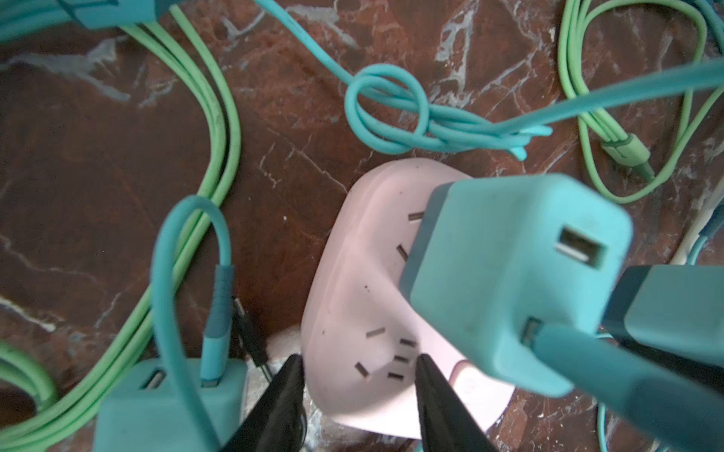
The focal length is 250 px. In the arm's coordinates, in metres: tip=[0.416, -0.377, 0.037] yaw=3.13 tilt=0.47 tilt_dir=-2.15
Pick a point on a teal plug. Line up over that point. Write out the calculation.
Teal plug: at (521, 243)
Going straight down, the gripper lands at: (358, 371)
Offset right in the picture ≈ 0.018 m
Offset up in the picture ≈ 0.050 m
Picture right, in the arm's axes = (cos(yaw), sin(yaw)) = (cos(3.13), sin(3.13)) = (-1.000, 0.012)
Picture up, in the arm's axes = (-sin(yaw), cos(yaw)) = (-0.012, -1.000)
Move = offset right * picture right + offset up * picture up = 0.018 * (-1.000, 0.012) + 0.050 * (-0.012, -1.000) = (-0.019, -0.050) m
New position = tip + move = (0.416, -0.377) + (-0.019, -0.050) = (0.397, -0.427) m
Length of the move = sqrt((-0.019)^2 + (-0.050)^2) = 0.053 m
Lined up before moving (within 0.02 m)? 0.053 >= 0.02, so no
